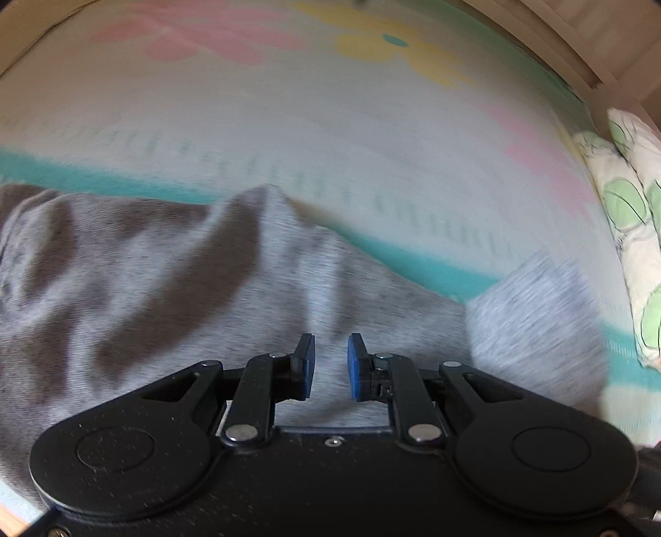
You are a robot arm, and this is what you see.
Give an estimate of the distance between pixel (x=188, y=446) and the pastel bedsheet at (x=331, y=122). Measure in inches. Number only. 11.4
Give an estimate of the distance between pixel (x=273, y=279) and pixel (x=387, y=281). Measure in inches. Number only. 3.0
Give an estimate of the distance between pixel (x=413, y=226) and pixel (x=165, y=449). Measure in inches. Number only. 9.8
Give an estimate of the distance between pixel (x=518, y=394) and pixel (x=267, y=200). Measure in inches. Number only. 7.2
